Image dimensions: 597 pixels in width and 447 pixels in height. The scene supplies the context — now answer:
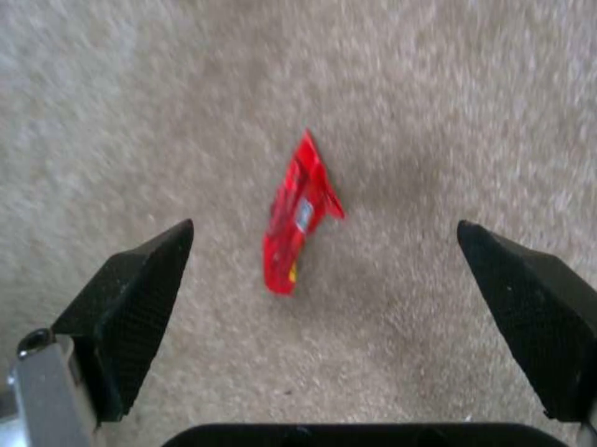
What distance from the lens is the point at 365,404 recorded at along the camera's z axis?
21.3cm

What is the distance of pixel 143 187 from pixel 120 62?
7.4 centimetres

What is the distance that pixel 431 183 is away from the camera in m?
0.22

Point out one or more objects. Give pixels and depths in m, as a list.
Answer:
- wrapper (298,218): 0.208 m

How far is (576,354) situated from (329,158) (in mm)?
169

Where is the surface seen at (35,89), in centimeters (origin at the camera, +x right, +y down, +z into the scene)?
(-19.7, -7.5, 22.6)

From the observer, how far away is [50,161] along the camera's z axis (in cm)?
22.3

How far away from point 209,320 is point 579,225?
0.27 m

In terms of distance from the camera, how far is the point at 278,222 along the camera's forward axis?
0.690 ft

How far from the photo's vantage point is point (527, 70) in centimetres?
22.4

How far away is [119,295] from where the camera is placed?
0.08 m

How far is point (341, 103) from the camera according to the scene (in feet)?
0.74

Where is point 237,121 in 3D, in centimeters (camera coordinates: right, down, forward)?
(-4.6, -5.6, 22.5)

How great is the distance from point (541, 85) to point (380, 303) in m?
0.17

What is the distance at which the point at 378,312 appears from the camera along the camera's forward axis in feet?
0.71
